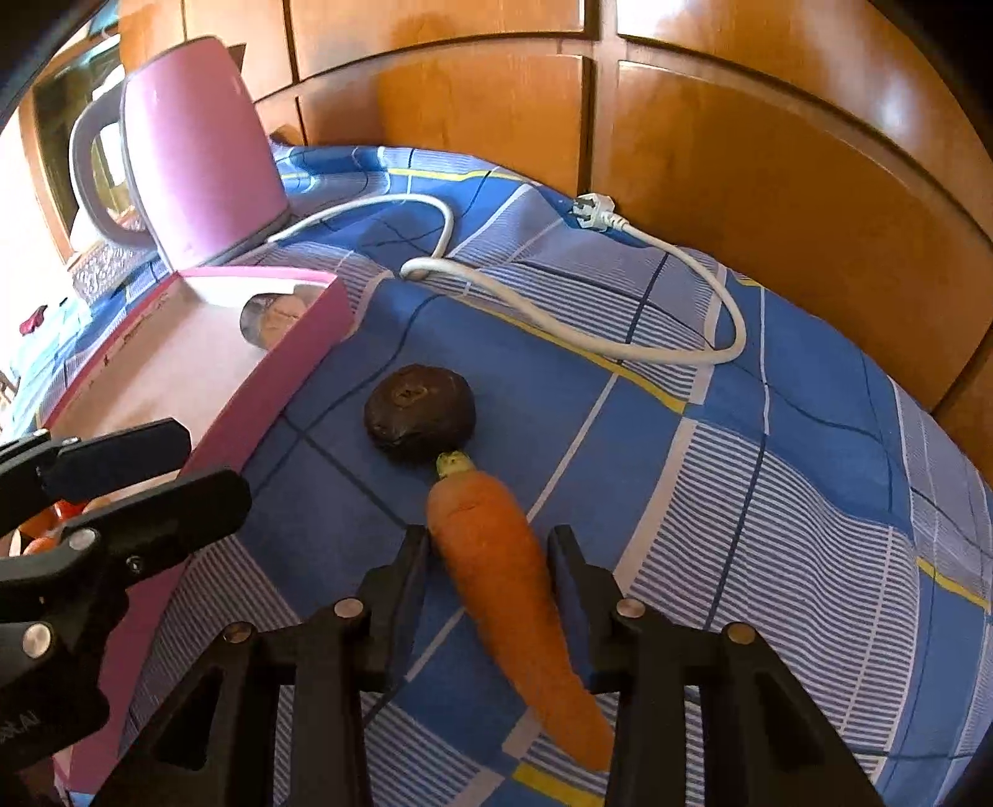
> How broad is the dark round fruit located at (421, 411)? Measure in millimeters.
Around 42 mm.
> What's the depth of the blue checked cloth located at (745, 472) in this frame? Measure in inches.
Around 5.3 in.
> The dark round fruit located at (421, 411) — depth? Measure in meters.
Around 0.135 m.
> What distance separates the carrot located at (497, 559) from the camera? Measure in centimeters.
Around 10.0 cm.
